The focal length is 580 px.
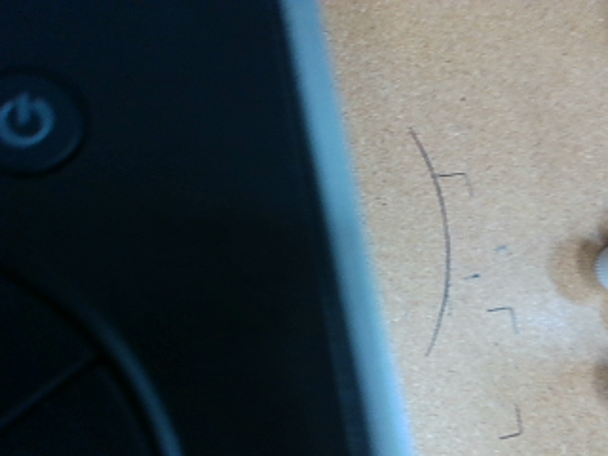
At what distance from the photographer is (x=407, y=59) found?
0.43 m

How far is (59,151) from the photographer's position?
0.06 meters

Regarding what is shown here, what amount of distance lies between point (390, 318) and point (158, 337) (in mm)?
337

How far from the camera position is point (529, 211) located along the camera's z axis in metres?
0.43

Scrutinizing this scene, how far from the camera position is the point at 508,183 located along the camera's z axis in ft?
1.40

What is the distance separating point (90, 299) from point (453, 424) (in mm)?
363

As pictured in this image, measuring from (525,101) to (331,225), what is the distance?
418 millimetres

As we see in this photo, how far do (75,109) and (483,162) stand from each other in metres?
0.39

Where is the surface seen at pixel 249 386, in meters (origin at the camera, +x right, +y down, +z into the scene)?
(-0.007, 0.017, 0.062)

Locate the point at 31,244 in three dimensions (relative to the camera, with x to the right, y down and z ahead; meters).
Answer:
(-0.029, 0.002, 0.060)

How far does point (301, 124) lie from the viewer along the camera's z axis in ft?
0.23

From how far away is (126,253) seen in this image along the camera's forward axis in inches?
2.45

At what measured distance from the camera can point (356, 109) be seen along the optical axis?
41.1cm

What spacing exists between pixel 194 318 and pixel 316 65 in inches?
1.35

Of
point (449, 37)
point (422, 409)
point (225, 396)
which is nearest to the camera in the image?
point (225, 396)

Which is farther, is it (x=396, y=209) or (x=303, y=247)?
(x=396, y=209)

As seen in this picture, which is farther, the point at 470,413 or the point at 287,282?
the point at 470,413

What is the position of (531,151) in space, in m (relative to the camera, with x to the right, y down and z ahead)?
(0.162, -0.057, 0.436)

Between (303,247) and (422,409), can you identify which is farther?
(422,409)

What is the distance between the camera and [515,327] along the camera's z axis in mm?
405

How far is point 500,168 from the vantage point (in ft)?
1.40

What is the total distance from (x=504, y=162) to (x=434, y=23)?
11.7cm

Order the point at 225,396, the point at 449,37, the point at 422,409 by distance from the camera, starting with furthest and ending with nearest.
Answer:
the point at 449,37 > the point at 422,409 > the point at 225,396
